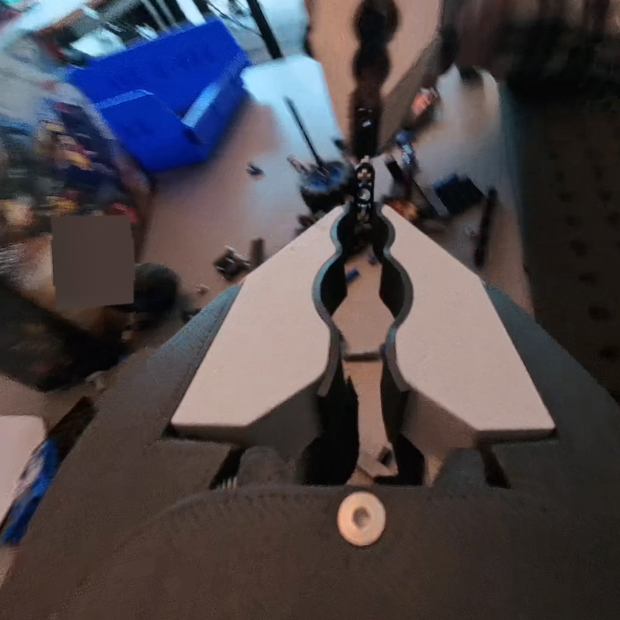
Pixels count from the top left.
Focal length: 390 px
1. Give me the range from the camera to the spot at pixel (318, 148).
The spot at pixel (318, 148) sits about 410 millimeters away.
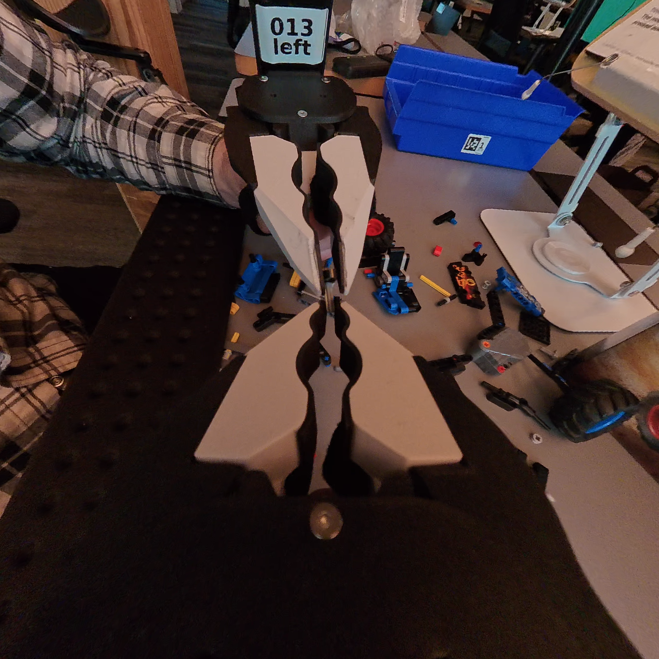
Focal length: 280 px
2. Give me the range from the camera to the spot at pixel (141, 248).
The spot at pixel (141, 248) sits about 265 millimeters away.
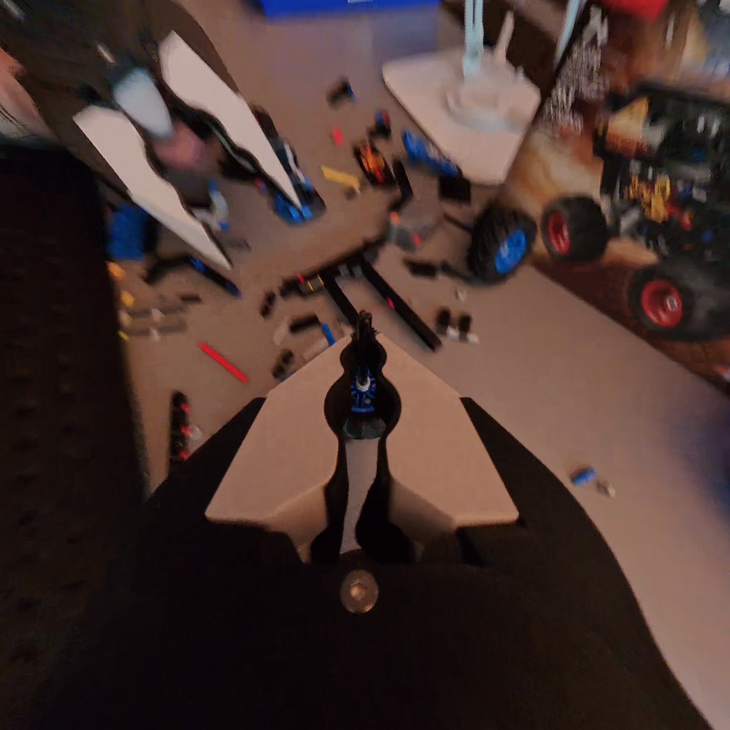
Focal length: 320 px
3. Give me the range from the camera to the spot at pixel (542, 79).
The spot at pixel (542, 79) sits about 420 millimeters away.
